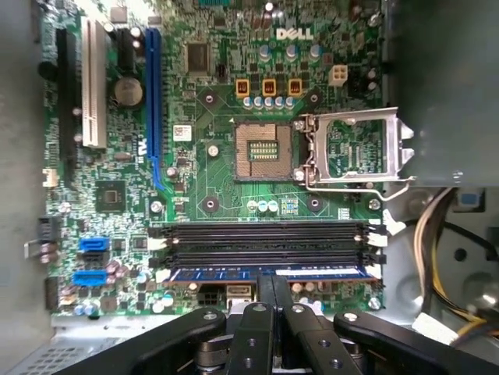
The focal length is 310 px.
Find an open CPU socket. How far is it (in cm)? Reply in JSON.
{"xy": [263, 150], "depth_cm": 22.1}
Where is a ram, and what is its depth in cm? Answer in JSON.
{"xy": [218, 274], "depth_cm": 20.7}
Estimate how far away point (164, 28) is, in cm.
22.0
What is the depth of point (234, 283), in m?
0.215
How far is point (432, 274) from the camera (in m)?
0.222
